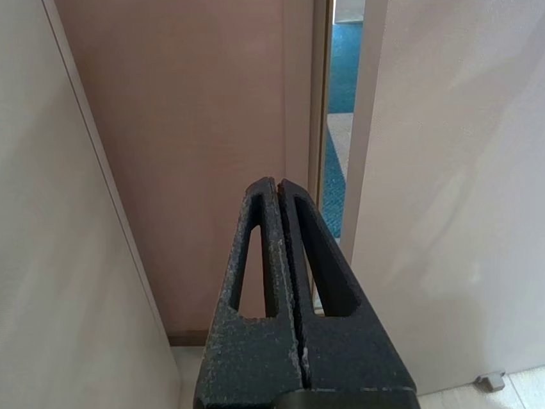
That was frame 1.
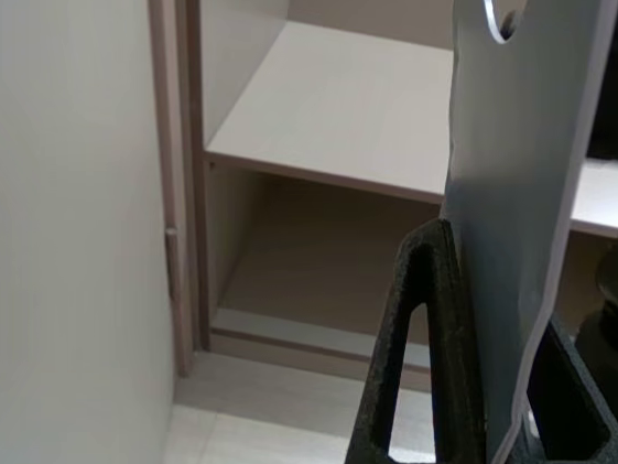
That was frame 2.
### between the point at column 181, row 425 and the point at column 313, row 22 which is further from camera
point at column 313, row 22

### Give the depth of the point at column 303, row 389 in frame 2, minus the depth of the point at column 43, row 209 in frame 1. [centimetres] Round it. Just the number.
78

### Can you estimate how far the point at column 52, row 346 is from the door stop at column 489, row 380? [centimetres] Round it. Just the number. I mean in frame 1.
80

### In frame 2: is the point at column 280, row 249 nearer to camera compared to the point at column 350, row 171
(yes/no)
No

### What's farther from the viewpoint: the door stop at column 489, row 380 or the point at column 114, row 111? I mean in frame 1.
door stop at column 489, row 380

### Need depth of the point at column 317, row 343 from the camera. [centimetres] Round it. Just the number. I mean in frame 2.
121

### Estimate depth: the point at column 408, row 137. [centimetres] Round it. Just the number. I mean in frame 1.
45

